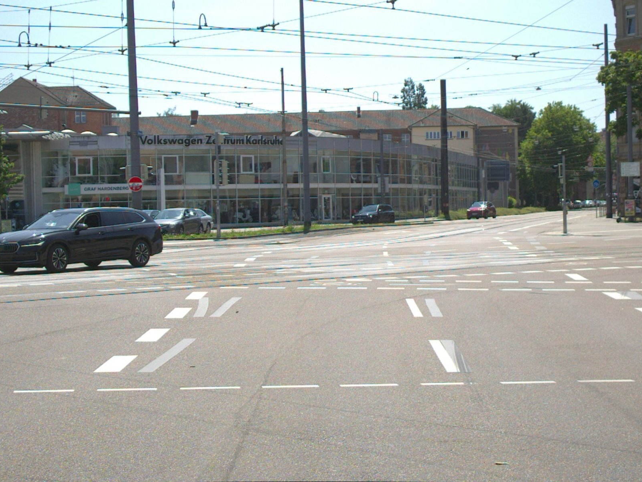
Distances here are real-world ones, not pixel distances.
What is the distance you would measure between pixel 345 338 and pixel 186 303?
528 cm

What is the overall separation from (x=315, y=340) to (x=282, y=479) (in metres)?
8.20

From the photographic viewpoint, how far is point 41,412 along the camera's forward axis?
34.3 feet

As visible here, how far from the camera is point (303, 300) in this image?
2159cm

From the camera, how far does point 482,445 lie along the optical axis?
901 cm

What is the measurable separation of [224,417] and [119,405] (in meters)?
1.12

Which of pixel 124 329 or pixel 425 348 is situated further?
pixel 124 329

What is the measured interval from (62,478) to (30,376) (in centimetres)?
497

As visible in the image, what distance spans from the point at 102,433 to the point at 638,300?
13.8 metres

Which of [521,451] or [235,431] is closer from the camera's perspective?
[521,451]

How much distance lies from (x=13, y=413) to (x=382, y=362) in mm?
4513

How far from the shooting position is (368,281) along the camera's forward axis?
84.0 ft

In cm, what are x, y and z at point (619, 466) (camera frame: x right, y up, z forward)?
(179, -134, 824)

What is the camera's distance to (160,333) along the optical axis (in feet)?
55.6

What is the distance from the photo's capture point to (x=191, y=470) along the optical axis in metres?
8.11

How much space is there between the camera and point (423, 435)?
944 centimetres

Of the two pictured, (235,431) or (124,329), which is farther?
(124,329)

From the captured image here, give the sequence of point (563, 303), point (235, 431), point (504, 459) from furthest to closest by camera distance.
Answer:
point (563, 303) → point (235, 431) → point (504, 459)

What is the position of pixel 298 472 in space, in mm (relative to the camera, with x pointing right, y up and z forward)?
(-134, -1347, 8049)

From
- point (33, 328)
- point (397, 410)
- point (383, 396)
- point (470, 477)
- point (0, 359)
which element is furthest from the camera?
point (33, 328)

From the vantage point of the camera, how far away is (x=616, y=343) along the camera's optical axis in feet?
51.7

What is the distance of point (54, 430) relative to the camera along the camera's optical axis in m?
9.69

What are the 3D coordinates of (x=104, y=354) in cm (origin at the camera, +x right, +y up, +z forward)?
(-232, -121, 1470)
